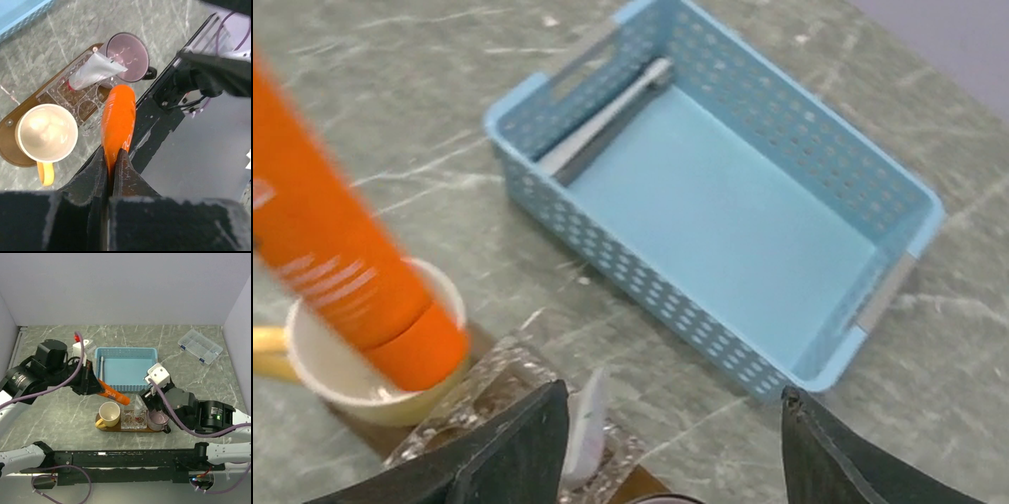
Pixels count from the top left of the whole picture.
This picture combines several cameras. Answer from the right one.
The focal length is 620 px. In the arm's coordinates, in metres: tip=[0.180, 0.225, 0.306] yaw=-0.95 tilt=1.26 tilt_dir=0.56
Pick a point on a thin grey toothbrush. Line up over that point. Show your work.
Thin grey toothbrush: at (609, 118)
Spot straight below the gripper: (611, 489)
Error right in the picture ≈ -0.013 m
Error up in the picture ≈ 0.312 m
Picture right, in the arm's axes = (cos(yaw), sin(yaw)) = (cos(-0.95), sin(-0.95)) = (0.582, -0.813)
Picture up, in the arm's axes = (-sin(yaw), cos(yaw)) = (0.813, 0.582)
Move = error right × picture right + error up × picture up = -0.013 × (0.582, -0.813) + 0.312 × (0.813, 0.582) = (0.246, 0.192) m
Goal = tip + move = (0.180, 0.225) + (0.246, 0.192) = (0.426, 0.417) m
Distance to move = √(0.246² + 0.192²) = 0.312 m
Lined up before the move (within 0.02 m)? 0.312 ≥ 0.02, so no
